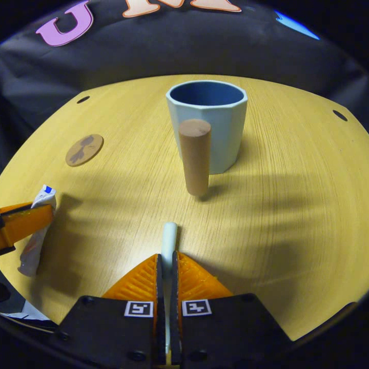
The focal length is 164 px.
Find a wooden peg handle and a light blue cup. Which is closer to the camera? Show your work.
Wooden peg handle: at (195, 153), depth ≈ 10.5 cm
Light blue cup: at (226, 133), depth ≈ 12.9 cm
Compare the depths: 10.5 < 12.9
Answer: wooden peg handle
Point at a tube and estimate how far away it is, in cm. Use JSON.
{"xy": [35, 240], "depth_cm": 15.3}
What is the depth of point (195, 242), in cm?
15.0
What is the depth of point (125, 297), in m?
0.072
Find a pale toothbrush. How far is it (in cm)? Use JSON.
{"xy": [169, 237], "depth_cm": 14.5}
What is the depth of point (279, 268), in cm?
11.4
